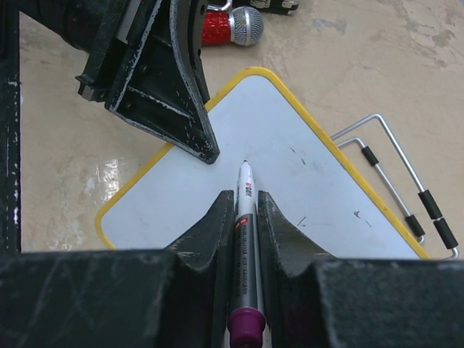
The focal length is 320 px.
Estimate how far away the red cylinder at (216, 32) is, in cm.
39.8
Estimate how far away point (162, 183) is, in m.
0.251
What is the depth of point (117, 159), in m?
0.369
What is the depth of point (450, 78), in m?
0.478
